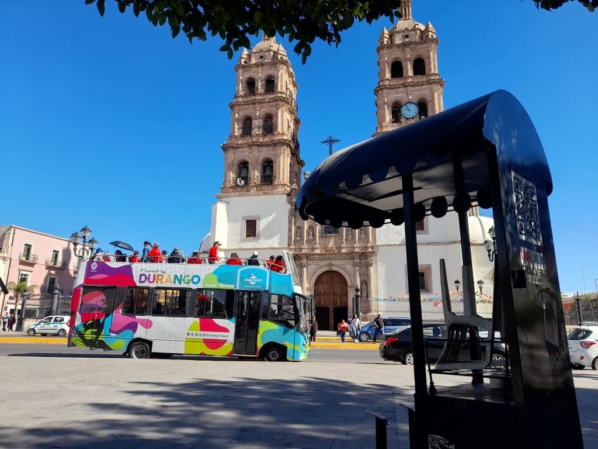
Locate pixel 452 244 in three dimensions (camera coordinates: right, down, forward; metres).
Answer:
(10.73, 1.40, 28.12)

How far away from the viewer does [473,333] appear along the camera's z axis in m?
3.66

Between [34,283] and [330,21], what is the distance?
45.2 m

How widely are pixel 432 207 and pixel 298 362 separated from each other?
9.07 m

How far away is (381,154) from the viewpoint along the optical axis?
127 inches

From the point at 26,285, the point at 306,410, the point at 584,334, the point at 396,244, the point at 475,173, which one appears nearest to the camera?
the point at 475,173

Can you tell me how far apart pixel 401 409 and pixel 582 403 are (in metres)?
3.13

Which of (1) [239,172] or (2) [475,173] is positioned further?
(1) [239,172]

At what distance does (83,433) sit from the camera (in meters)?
4.15

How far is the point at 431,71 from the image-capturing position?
32562 mm

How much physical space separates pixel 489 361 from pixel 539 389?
0.51 metres

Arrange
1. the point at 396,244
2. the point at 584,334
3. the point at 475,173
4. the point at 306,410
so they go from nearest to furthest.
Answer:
the point at 475,173, the point at 306,410, the point at 584,334, the point at 396,244

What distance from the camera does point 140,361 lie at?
460 inches

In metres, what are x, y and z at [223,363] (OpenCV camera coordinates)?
(-2.23, 4.09, 11.89)

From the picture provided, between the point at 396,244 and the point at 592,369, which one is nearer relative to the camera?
the point at 592,369

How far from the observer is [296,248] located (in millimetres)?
31078

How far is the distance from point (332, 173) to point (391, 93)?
31784 mm

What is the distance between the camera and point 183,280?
43.4 ft

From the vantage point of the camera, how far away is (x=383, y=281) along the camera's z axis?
29281mm

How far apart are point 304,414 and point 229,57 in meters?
4.43

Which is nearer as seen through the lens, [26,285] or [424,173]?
[424,173]

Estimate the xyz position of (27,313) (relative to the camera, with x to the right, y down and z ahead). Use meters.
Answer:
(-21.19, 6.91, 31.52)

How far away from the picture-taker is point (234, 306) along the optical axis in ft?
42.6
